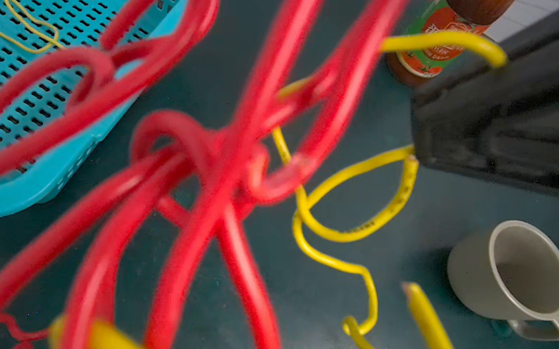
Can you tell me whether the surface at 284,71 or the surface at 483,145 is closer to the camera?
The surface at 284,71.
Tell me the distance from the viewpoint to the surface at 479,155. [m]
~0.091 metres.
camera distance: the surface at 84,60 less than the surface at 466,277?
Yep.
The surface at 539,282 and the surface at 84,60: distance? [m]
~0.349 metres.
